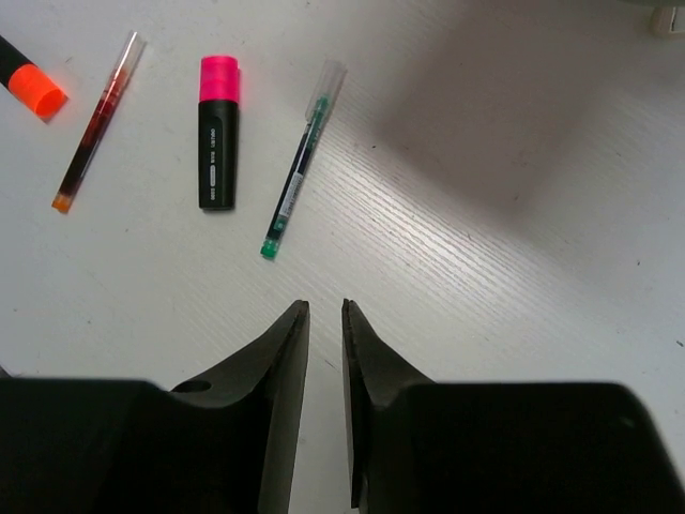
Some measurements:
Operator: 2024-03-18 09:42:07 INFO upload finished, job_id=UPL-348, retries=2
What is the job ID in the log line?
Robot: The job ID is UPL-348.
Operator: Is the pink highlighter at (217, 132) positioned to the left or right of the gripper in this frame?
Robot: left
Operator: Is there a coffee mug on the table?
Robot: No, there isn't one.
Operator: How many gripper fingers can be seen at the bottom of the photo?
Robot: There are two gripper fingers.
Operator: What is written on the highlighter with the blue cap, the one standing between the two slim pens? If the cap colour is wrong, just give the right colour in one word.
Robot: Pink
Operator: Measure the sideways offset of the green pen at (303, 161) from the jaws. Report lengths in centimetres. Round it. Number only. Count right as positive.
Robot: -2
